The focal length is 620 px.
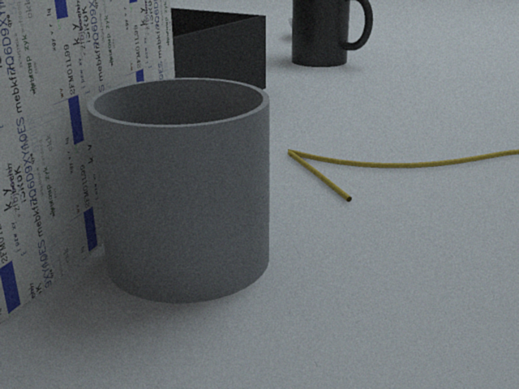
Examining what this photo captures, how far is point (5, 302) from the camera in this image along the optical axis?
275mm

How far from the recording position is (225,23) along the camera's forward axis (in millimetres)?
646

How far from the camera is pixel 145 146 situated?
0.847ft

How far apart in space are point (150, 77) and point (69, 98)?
75 mm

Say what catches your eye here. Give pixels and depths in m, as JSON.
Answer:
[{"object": "mug", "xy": [182, 186], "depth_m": 0.265}]

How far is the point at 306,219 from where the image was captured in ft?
1.211

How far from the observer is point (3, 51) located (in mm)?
253

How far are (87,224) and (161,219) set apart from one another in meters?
0.071

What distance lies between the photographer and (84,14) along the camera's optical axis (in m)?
0.297

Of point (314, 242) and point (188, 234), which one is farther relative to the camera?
point (314, 242)

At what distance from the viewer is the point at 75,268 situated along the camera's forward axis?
1.045 feet

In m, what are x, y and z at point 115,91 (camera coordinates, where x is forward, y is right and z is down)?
(0.311, -0.073, -0.052)

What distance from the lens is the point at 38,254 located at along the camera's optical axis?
0.956 ft

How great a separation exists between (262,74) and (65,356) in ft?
1.438

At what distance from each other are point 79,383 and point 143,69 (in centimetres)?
18.5

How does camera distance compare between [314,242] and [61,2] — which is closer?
[61,2]

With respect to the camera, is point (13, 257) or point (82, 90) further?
point (82, 90)

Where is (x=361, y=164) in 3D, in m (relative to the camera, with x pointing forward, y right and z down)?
(0.443, 0.073, -0.022)
